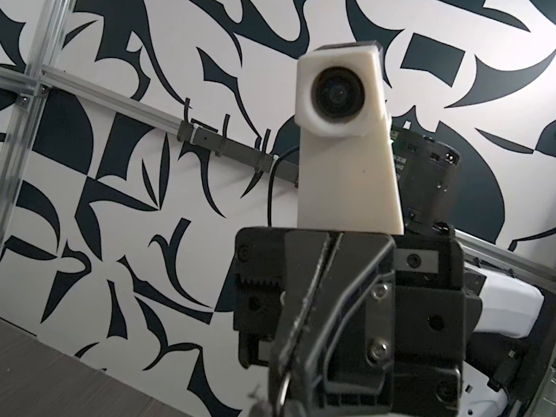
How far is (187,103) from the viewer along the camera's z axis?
75.4 cm

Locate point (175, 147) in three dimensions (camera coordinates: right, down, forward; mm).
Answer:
(-194, -110, 764)

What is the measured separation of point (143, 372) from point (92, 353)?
0.113m

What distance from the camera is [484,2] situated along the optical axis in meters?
0.684

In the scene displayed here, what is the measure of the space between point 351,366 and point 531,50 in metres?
0.728

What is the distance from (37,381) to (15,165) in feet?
1.270

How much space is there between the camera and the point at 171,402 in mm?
804

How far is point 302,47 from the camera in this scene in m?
0.723

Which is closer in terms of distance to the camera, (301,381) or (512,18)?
(301,381)

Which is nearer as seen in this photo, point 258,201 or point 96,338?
point 258,201

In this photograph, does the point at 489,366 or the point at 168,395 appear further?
the point at 168,395

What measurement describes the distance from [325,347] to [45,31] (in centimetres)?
86.0

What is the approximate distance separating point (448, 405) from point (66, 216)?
2.652 feet

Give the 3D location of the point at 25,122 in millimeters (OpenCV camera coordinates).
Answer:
(-493, -158, 777)

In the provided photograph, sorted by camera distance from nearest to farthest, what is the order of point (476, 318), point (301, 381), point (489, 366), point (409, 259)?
point (301, 381), point (409, 259), point (476, 318), point (489, 366)

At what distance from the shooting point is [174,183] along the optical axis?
0.771 m

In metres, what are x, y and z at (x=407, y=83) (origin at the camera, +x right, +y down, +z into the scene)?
(0.226, -0.206, 0.708)

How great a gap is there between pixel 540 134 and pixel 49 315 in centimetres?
97.3

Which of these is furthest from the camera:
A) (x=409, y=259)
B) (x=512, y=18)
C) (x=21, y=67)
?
(x=21, y=67)

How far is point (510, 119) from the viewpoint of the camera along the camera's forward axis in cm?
69.3

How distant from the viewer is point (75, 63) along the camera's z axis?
0.777m

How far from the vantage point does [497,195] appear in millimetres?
703

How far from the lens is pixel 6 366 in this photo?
0.667 meters
